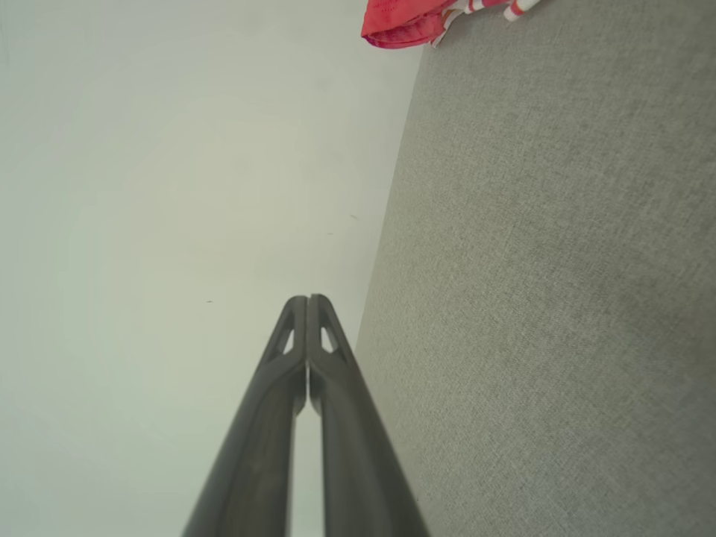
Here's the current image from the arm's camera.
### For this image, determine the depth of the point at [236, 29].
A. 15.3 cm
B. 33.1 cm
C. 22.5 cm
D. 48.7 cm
D

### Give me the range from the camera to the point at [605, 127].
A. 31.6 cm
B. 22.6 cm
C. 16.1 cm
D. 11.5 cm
C

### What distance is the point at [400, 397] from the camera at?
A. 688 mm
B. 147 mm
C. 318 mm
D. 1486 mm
C

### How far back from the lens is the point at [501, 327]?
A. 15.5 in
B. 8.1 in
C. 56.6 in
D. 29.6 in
B

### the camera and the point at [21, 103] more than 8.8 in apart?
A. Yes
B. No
A

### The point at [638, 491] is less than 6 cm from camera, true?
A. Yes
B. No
B

